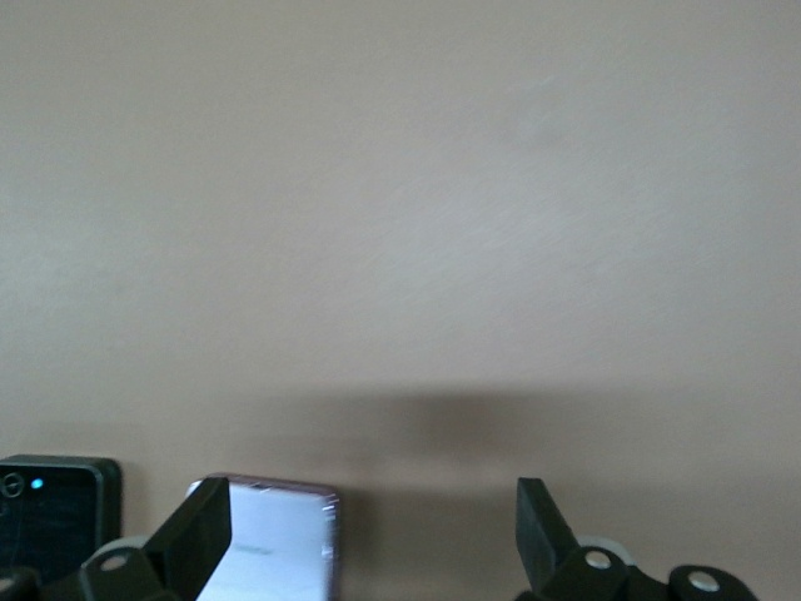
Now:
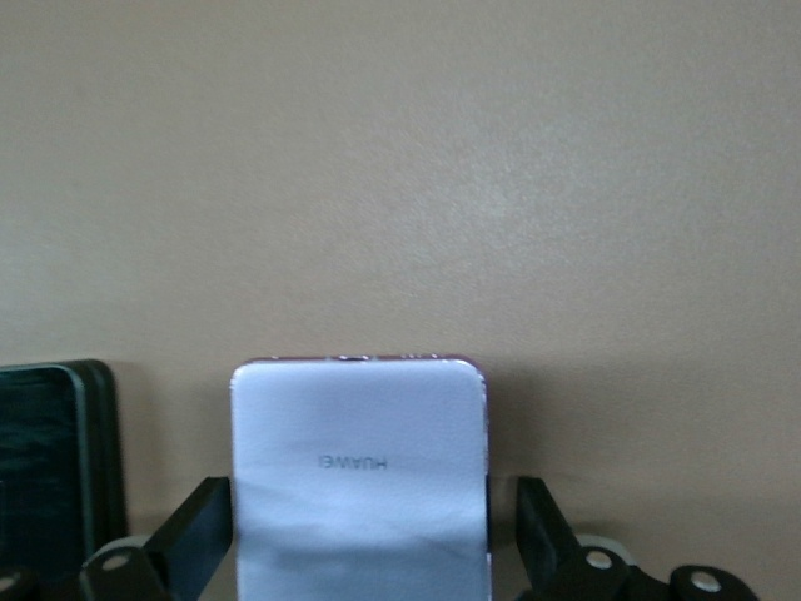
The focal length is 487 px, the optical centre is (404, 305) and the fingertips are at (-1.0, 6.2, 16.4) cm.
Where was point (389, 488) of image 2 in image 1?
[271, 567]
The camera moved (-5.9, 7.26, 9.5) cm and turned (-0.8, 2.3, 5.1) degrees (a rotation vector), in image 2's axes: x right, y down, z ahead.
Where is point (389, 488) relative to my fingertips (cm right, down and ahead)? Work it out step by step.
In image 1: (271, 567)
Lens distortion: small
Corrected for the turn = (271, 567) rotated by (0.8, -2.3, -5.1) degrees = (275, 573)
Parallax in x = 275 − 389 = -114 px
Pixels from centre = 275 − 404 = -129 px
Depth = (focal length × move right − pixels from centre × move ahead) / parallax = (487 × (-5.9) − (-129) × 9.5) / (-114) = (-2873.3 − (-1225.5)) / (-114) = -1647.8 / (-114) = 14.5 cm
Right of the camera = (x − centre x) × depth / focal length = (389 − 404) × 14.5 / 487 = -0.4 cm
Down from the camera = (y − centre y) × depth / focal length = (488 − 305) × 14.5 / 487 = 5.4 cm
Offset = (right, down, depth) − fingertips = (-0.4, 5.4, 14.5) − (-1.0, 6.2, 16.4) = (0.6, -0.8, -1.9) cm
Would closing now pinch that exact spot? yes
